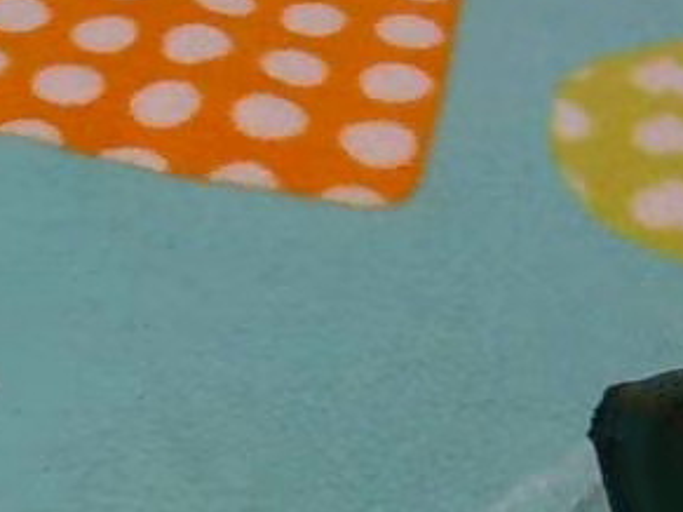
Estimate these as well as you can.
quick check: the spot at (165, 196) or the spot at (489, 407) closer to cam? Pretty sure it's the spot at (489, 407).
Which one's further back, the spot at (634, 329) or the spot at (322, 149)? That would be the spot at (322, 149).
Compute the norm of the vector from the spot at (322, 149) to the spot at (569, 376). Straight line: 3.3 in.
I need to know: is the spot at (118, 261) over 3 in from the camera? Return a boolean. True
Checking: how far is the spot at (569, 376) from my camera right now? That's 7.5 in.
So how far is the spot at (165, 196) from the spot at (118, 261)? It's about 1.0 in.
